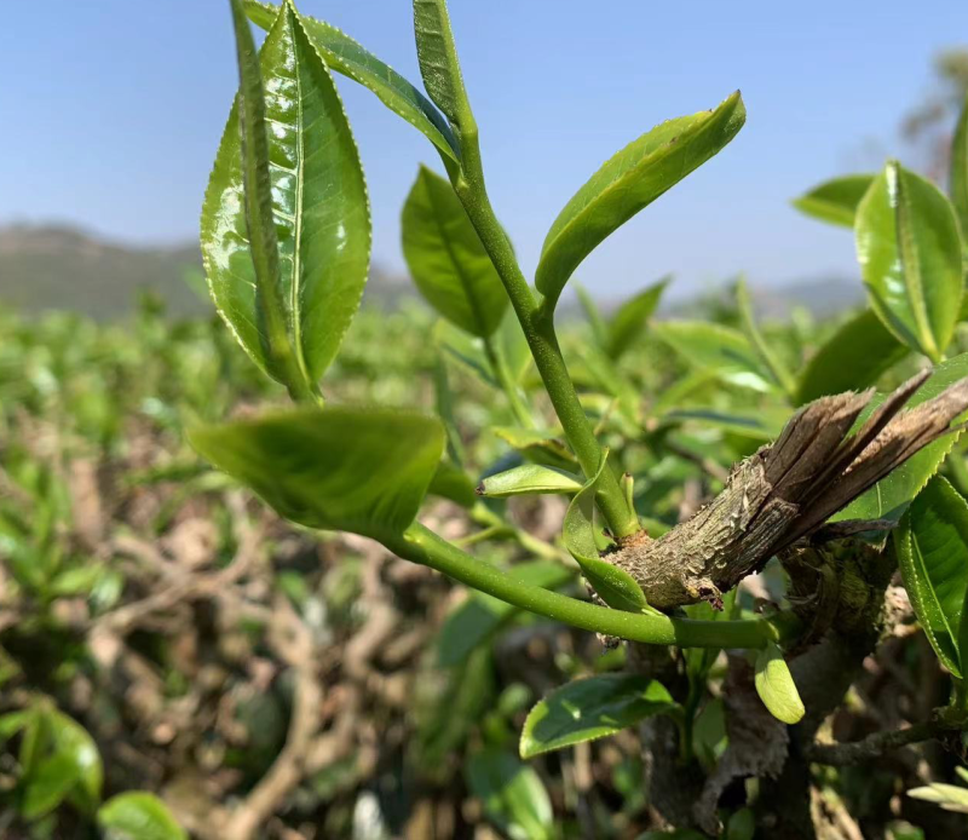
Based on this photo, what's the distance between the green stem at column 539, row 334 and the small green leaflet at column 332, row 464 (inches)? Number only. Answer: 2.0
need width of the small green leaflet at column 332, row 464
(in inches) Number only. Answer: 0.6
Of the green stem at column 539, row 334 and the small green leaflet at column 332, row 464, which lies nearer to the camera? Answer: small green leaflet
